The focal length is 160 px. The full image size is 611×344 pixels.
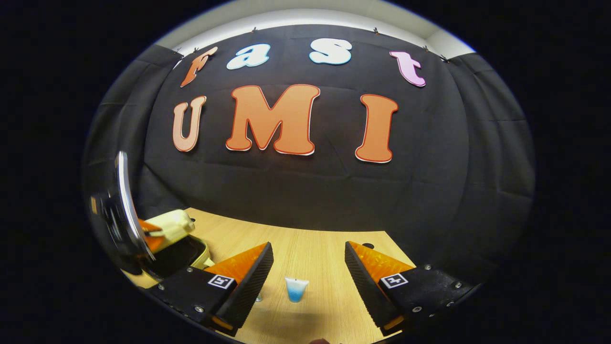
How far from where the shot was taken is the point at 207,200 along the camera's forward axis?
0.61 m

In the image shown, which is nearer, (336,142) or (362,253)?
(362,253)

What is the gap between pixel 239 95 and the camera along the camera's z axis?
48.4 cm

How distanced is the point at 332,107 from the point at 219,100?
471 mm

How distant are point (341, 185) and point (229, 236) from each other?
48.7 centimetres

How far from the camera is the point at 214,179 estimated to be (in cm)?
57.8

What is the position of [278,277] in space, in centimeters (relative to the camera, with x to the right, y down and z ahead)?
(-7.9, 31.5, 32.7)

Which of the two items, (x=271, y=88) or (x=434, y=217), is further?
(x=434, y=217)

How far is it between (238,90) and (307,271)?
0.77 metres

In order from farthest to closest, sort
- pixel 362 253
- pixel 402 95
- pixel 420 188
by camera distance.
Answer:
pixel 420 188 > pixel 402 95 > pixel 362 253

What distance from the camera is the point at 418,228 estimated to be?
1.846ft

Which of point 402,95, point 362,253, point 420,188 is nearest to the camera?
point 362,253

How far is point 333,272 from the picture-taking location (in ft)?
1.20

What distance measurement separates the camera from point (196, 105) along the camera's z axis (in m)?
0.50

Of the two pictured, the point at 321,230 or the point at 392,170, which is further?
the point at 321,230

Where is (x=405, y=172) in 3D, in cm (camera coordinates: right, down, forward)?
(39.0, -1.9, 51.2)

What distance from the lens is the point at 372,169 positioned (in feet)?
1.71

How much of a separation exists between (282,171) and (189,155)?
471 mm

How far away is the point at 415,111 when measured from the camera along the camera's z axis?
0.45 m

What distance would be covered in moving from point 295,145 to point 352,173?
0.23 metres

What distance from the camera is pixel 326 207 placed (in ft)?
1.90

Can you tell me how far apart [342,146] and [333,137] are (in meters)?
0.04

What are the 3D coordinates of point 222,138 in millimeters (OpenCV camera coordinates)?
(-340, -173, 527)
